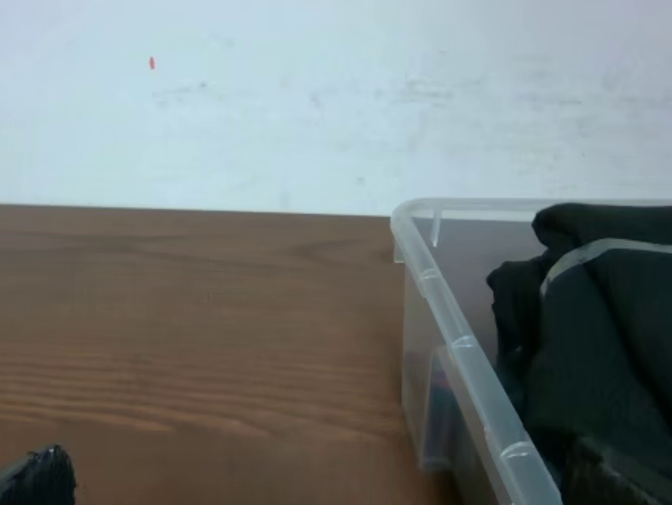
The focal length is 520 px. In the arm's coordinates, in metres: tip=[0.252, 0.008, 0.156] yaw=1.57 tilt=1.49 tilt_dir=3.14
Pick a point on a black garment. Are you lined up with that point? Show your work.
Black garment: at (653, 358)
Going straight down, the gripper lands: below the picture
Gap right in the picture ≈ 0.099 m
Gap up in the picture ≈ 0.048 m
Picture right, in the arm's axes = (cos(yaw), sin(yaw)) = (cos(1.57), sin(1.57)) = (0.001, 1.000)
Picture up, in the arm's axes = (-sin(yaw), cos(yaw)) = (-1.000, 0.001)
Move = gap right · picture right + gap up · picture up = 0.099 · (0.001, 1.000) + 0.048 · (-1.000, 0.001) = (-0.048, 0.099) m
Target = tip + move = (0.252, 0.008) + (-0.048, 0.099) = (0.204, 0.107) m
Length of the move = √((-0.048)² + 0.099²) = 0.110 m
Lined up (within 0.02 m)? 0.110 ≥ 0.02, so no
